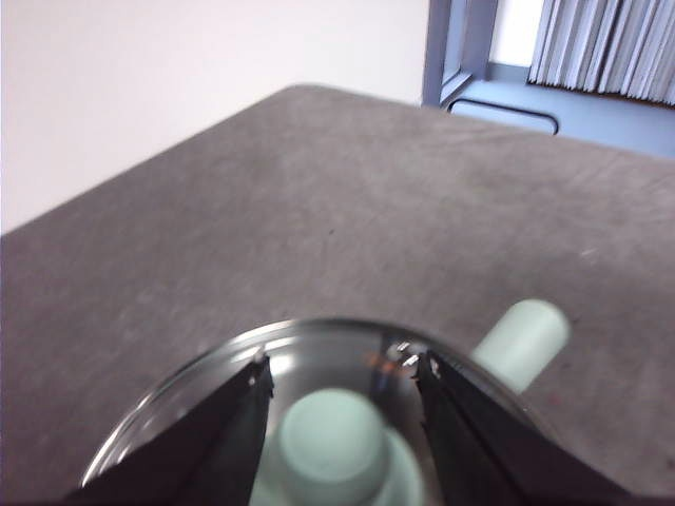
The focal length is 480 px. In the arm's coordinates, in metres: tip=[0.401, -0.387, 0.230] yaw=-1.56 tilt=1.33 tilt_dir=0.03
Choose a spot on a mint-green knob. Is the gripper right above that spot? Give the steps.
Mint-green knob: at (331, 436)
Spot straight below the gripper: (347, 378)
Offset right in the picture ~ -0.004 m
Offset up in the picture ~ -0.018 m
Picture right, in the arm's axes = (cos(yaw), sin(yaw)) = (cos(-1.56), sin(-1.56)) = (0.011, -1.000)
Picture up, in the arm's axes = (-sin(yaw), cos(yaw)) = (1.000, 0.011)
Move = offset right * picture right + offset up * picture up = -0.004 * (0.011, -1.000) + (-0.018) * (1.000, 0.011) = (-0.018, 0.004) m
Target = tip + move = (0.401, -0.387) + (-0.018, 0.004) = (0.383, -0.383) m
Length of the move = sqrt((-0.018)**2 + 0.004**2) = 0.018 m
Lined up (within 0.02 m)? 0.018 < 0.02, so yes
